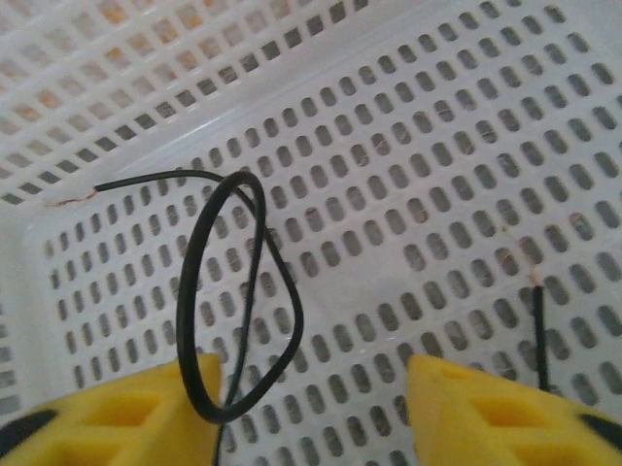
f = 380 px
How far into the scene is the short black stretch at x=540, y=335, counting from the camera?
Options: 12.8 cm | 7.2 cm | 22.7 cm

12.8 cm

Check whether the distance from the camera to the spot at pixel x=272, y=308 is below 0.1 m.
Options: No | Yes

No

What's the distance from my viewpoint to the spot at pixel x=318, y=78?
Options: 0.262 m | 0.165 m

0.165 m

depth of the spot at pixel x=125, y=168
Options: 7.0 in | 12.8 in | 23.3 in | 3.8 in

7.0 in

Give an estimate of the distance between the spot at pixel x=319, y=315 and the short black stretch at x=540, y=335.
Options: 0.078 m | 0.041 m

0.078 m

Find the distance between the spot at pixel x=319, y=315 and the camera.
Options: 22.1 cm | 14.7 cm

14.7 cm

